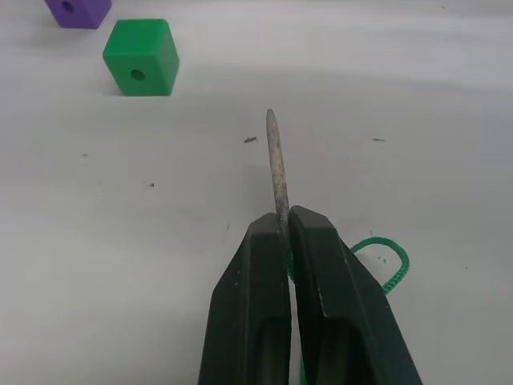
### the green block at x=141, y=59, width
Use centimetres. Leave out the unit.
4.1

### The green block at x=141, y=59 — depth, in centimetres? Leave out the unit.
15.7

### what is distance of the small purple cube block at x=72, y=14 to the camera
Use centimetres. Leave out the unit.
20.6

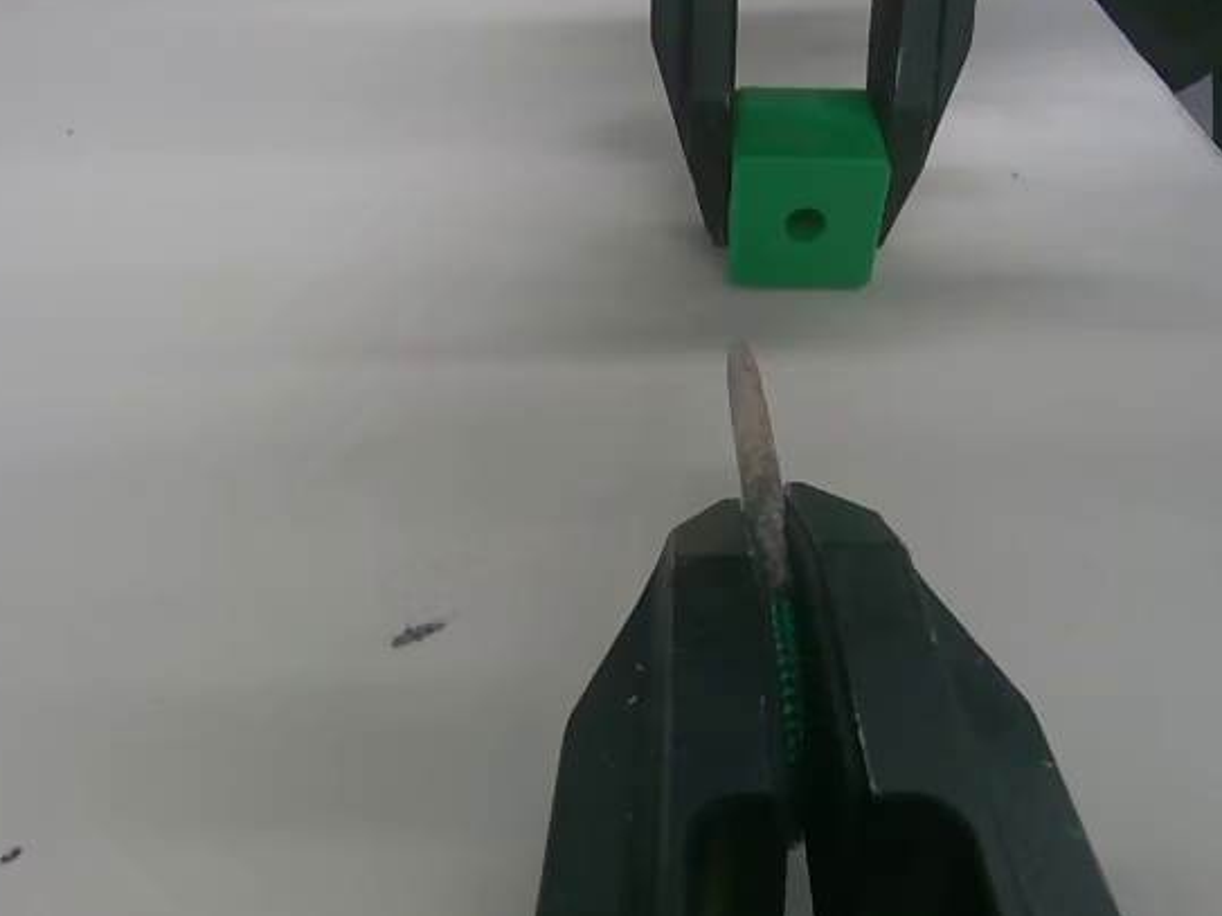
### The green block — depth, in centimetres? Leave out the unit.
15.7

